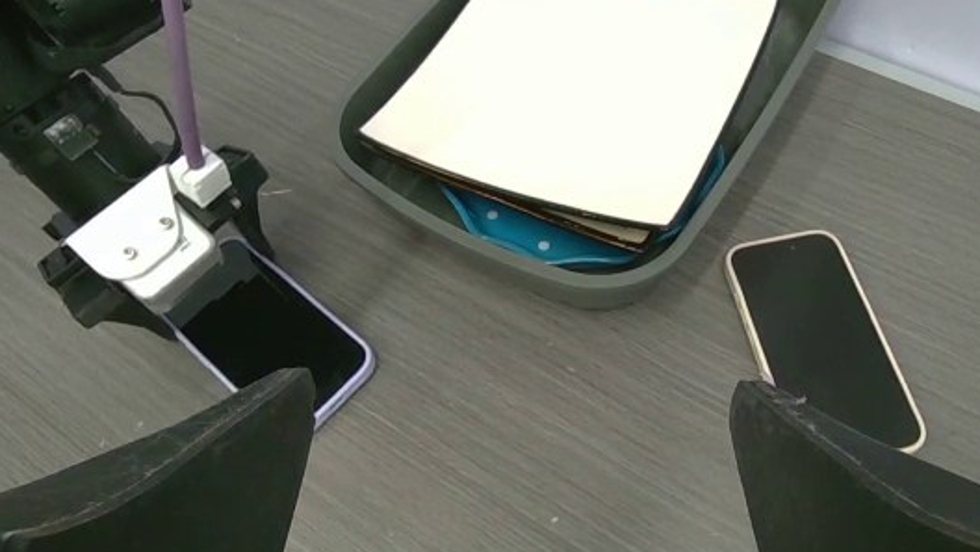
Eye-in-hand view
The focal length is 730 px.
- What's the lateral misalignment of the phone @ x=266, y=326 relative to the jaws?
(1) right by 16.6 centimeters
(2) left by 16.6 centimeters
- 2
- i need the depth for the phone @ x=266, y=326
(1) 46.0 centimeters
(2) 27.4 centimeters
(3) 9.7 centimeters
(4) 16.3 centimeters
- 1
